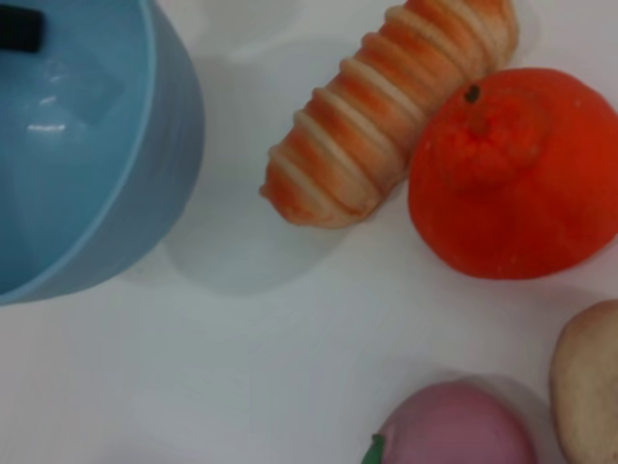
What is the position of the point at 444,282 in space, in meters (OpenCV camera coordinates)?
(0.057, 0.022, 0.259)

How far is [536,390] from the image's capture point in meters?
0.228

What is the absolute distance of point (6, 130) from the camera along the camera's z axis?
314 millimetres

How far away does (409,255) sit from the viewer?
27.1 centimetres

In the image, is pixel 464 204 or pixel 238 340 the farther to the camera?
pixel 238 340

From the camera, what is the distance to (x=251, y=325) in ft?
0.984

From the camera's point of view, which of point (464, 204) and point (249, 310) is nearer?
point (464, 204)

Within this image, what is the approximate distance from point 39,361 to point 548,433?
297 mm

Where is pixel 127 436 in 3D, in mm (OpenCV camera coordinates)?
(-99, 108, 313)

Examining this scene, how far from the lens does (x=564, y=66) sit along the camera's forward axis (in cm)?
26.3

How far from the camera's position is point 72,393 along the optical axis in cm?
34.3

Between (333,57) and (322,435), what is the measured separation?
0.205 m

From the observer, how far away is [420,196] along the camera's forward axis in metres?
0.231

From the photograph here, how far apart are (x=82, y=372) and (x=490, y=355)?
235 millimetres

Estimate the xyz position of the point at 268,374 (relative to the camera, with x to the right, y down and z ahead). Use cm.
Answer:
(-2.3, 6.9, 28.5)

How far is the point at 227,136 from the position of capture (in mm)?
356

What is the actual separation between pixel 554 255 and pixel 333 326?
10.8cm

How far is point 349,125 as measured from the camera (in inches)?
10.49

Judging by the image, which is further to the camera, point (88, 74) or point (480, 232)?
point (88, 74)

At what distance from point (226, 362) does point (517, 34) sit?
20.9 centimetres

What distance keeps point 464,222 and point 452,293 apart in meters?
0.050
